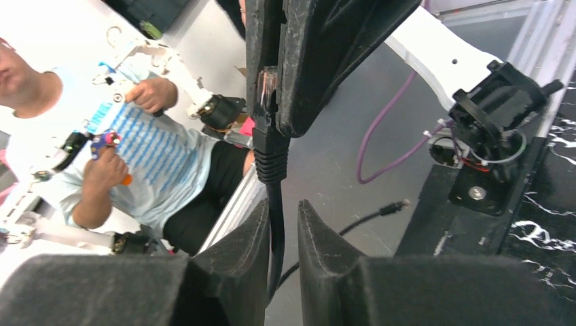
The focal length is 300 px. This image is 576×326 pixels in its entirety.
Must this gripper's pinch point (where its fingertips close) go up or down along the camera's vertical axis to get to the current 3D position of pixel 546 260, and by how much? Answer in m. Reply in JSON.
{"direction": "down", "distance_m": 0.091}

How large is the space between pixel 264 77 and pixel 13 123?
977 millimetres

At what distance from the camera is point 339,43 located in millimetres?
105

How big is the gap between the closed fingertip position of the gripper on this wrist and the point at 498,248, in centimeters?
36.5

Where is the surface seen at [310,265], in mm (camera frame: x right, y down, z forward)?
(5, 24, 70)

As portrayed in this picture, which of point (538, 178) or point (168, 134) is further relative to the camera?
point (168, 134)

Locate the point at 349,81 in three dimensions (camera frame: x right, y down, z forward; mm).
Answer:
(150, -208, 725)

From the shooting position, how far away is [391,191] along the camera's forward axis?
50.3 centimetres

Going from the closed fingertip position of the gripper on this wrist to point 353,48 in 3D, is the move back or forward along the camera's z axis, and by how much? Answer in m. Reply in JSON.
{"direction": "back", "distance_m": 0.035}

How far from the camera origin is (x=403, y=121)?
0.560 metres

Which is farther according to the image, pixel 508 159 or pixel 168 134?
pixel 168 134

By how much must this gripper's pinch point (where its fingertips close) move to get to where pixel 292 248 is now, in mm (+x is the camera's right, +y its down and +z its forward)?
(15, 145, 433)

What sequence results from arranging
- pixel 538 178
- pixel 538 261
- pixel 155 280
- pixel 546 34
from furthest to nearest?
pixel 546 34 → pixel 538 178 → pixel 538 261 → pixel 155 280

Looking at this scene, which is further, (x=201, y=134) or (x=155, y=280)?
(x=201, y=134)

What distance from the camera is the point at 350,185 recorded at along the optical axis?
566 millimetres

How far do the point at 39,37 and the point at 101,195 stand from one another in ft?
3.518

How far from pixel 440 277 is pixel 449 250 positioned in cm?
43.8

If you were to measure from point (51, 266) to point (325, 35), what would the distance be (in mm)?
92

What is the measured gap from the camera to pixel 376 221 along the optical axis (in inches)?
19.49

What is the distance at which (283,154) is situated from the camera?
0.366 ft

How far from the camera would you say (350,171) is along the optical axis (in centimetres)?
58.3

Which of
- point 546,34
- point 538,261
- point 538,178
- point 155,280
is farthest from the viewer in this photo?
point 546,34

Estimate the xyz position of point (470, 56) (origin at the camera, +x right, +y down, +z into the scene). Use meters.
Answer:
(0.210, -0.126, 0.336)

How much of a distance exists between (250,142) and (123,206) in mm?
523

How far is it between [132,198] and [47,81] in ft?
1.326

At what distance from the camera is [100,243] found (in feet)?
2.824

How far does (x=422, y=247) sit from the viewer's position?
0.427 metres
